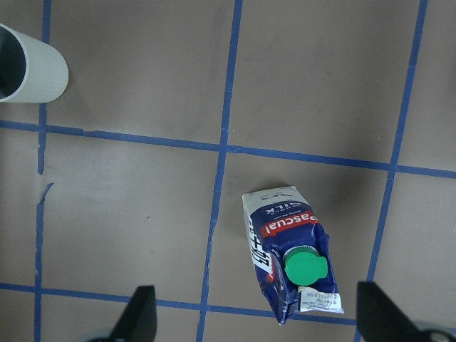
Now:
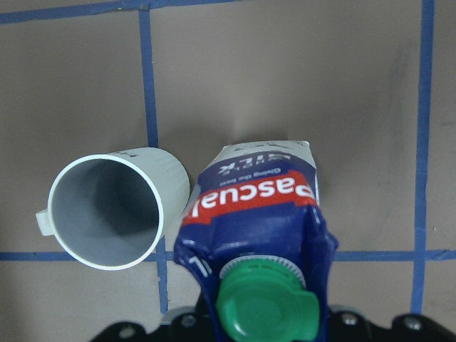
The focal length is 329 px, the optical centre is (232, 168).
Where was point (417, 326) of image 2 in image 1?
on the gripper
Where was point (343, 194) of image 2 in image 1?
[177, 98]
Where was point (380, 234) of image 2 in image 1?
[199, 129]
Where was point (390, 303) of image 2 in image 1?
[202, 179]
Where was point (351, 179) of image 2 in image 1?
[183, 88]
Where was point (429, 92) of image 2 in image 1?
[237, 36]
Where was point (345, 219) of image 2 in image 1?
[176, 116]
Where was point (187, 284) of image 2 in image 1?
[61, 151]
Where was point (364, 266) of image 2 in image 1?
[186, 151]
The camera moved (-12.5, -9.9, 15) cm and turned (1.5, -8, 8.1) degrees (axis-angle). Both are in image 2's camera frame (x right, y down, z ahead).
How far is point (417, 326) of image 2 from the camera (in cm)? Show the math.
Same point in image 1: it moves with the camera, so can't triangulate
Depth by eye ≈ 10.3 cm
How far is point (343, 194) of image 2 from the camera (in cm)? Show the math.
Same point in image 1: (177, 98)
Lens distortion: small
Without the rotation = (177, 98) rotated by (-1.5, 8, -8.1) degrees = (215, 113)
Shift in x = 215 − 343 = -128 px
Pixels from centre = 215 − 232 = -17 px
Depth = (focal length × move right − pixels from centre × move ahead) / shift = (329 × (-12.5) − (-17) × 15) / (-128) = (-4112.5 − (-255)) / (-128) = -3857.5 / (-128) = 30.1 cm
